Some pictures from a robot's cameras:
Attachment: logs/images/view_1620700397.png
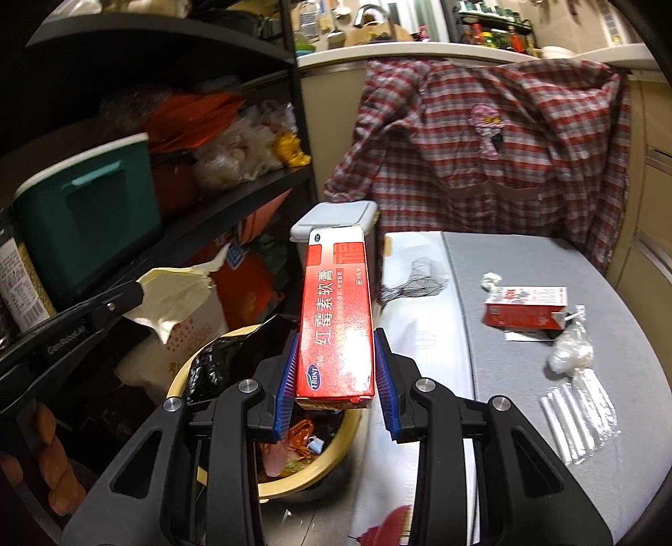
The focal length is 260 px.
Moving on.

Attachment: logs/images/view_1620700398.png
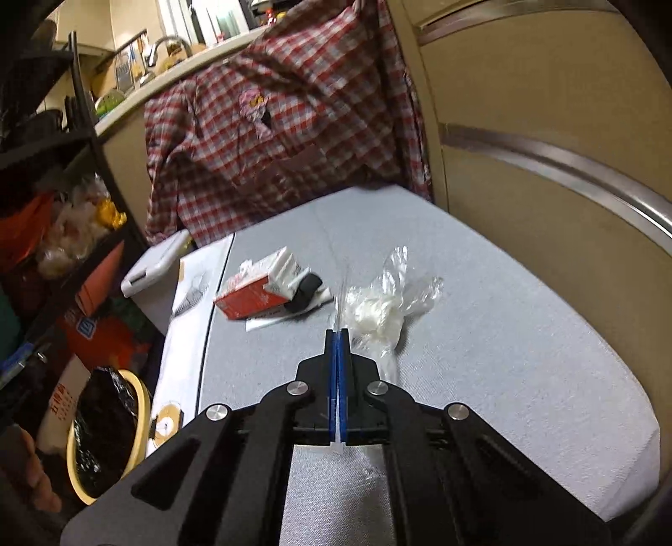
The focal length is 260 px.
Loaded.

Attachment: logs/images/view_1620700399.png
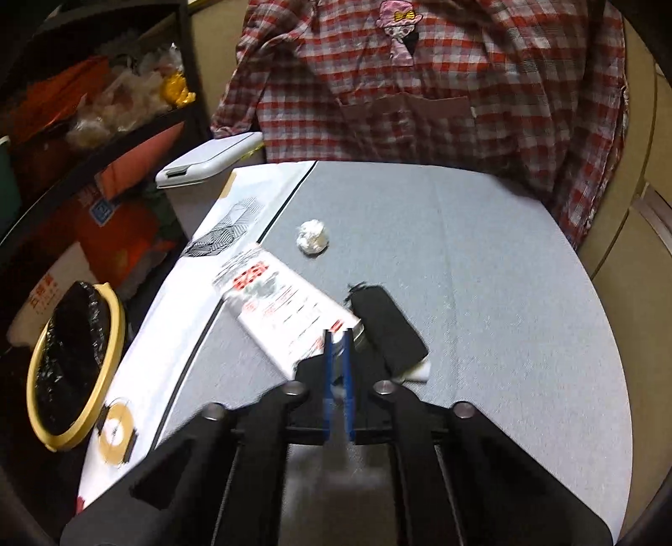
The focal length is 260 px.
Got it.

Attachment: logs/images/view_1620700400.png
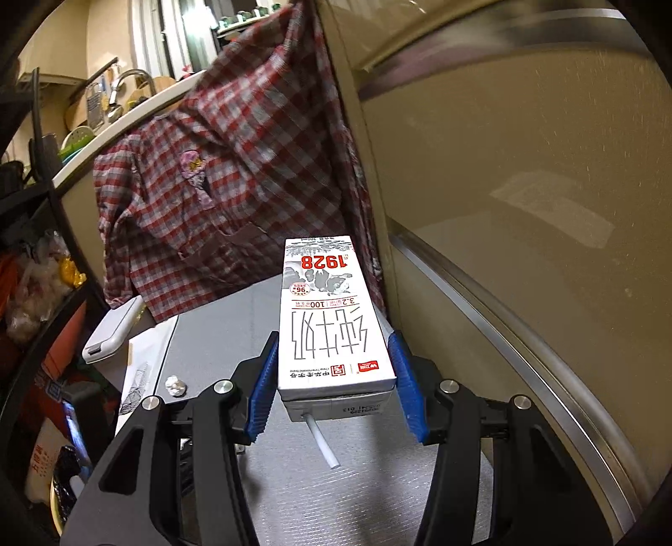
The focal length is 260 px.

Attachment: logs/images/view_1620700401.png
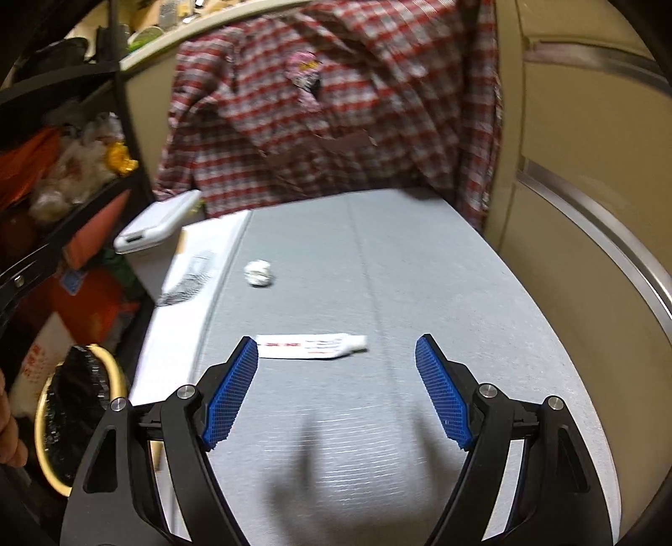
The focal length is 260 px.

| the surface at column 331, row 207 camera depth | 46.6 centimeters |
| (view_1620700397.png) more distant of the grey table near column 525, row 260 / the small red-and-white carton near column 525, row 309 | the grey table |
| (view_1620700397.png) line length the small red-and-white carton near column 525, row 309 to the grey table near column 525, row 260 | 23.8 centimeters |
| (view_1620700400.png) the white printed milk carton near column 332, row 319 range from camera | 11.4 centimeters |
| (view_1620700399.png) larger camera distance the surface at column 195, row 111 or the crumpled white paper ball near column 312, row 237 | the surface at column 195, row 111 |
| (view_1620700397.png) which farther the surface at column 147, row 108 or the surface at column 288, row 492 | the surface at column 147, row 108 |
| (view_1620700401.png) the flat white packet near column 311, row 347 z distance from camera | 23.9 centimeters |
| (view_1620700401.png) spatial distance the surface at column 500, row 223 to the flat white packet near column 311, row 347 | 33.7 centimeters |
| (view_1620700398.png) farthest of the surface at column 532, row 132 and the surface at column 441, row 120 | the surface at column 441, row 120 |
